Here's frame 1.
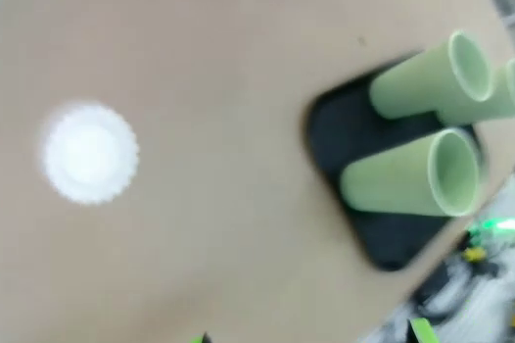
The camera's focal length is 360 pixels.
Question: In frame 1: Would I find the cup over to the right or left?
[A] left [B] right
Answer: [B]

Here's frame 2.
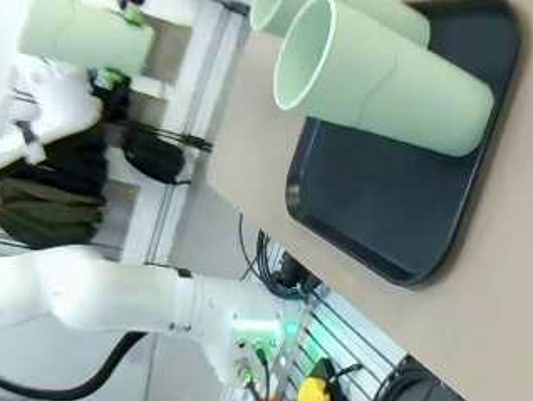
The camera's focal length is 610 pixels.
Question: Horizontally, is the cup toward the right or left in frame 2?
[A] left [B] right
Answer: [B]

